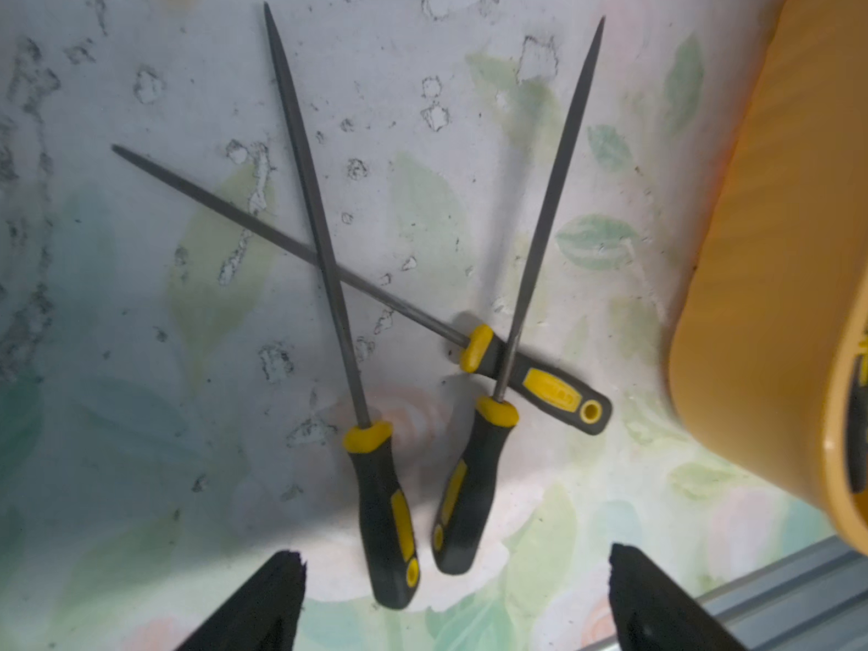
what sideways move puts the gripper in line with the black-and-yellow handle seen at [387, 533], in cm? Format: JSON Count right as positive.
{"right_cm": -2.2}
depth from camera for the black-and-yellow handle seen at [387, 533]
In cm, please. Format: JSON
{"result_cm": 11.9}
